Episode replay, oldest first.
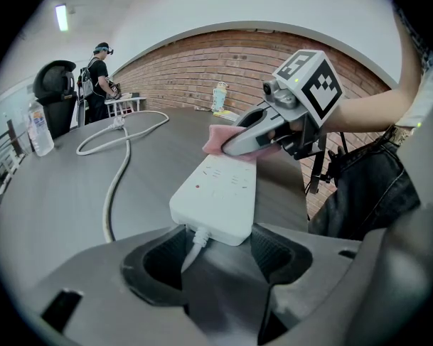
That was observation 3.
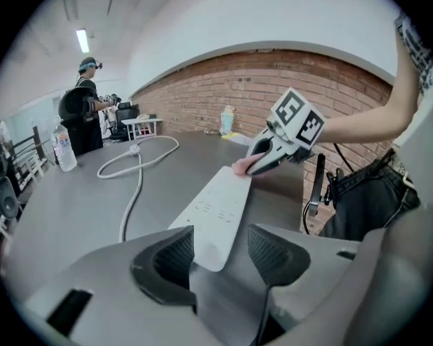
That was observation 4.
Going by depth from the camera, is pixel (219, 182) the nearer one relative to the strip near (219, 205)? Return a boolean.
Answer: false
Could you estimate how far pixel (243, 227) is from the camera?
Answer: approx. 17.6 cm
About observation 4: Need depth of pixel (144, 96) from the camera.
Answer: approx. 199.5 cm
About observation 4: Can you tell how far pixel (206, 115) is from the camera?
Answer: approx. 102.4 cm
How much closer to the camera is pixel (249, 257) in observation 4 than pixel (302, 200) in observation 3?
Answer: 4.9 cm
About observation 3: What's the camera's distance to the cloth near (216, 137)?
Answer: approx. 16.2 cm
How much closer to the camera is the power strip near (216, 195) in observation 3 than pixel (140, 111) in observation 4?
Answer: 231.9 cm
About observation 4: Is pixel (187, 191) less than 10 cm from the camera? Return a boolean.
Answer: false
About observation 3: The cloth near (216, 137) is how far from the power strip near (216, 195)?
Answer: approx. 9.3 cm
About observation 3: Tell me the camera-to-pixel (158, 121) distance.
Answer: approx. 37.8 cm
